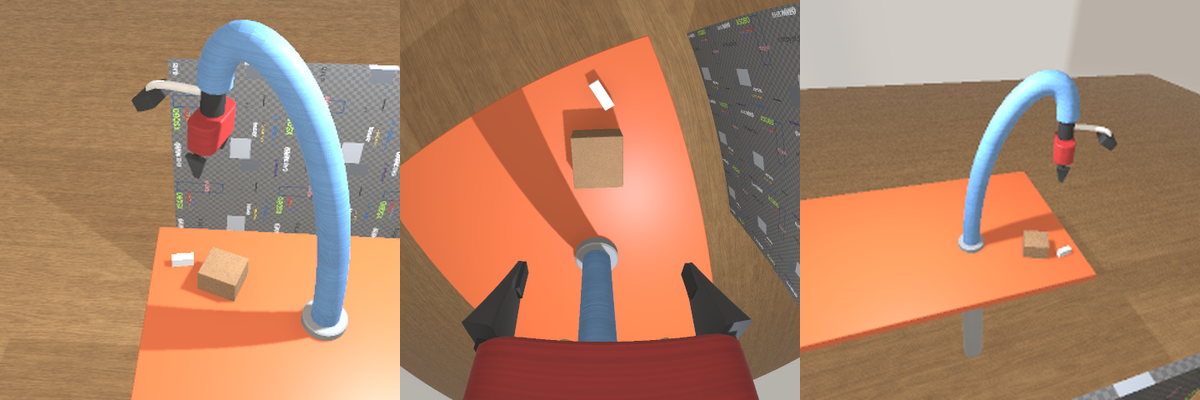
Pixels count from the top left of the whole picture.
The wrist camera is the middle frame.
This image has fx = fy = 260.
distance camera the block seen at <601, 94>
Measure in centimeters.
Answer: 36.2 cm
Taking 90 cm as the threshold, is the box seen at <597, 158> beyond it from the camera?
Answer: nope
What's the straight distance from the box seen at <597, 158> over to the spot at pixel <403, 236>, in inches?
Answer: 68.6 in
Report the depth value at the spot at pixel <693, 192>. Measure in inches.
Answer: 18.5 in
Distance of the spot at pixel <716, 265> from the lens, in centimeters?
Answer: 155.4 cm
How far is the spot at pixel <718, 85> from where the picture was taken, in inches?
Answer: 35.3 in
